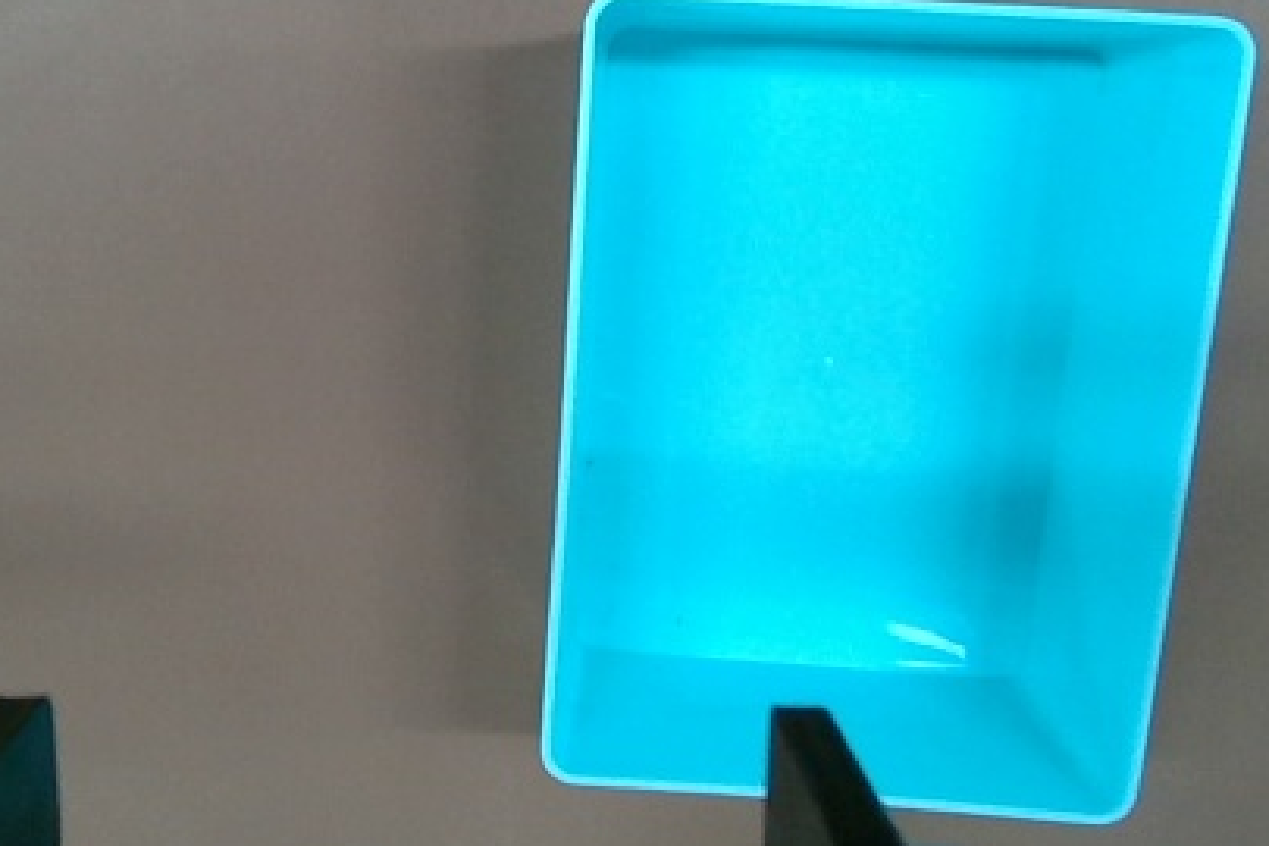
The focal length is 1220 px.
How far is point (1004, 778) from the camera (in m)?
0.503
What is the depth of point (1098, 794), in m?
0.490
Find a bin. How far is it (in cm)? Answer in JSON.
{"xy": [869, 349], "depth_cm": 55.3}
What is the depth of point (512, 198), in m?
0.554
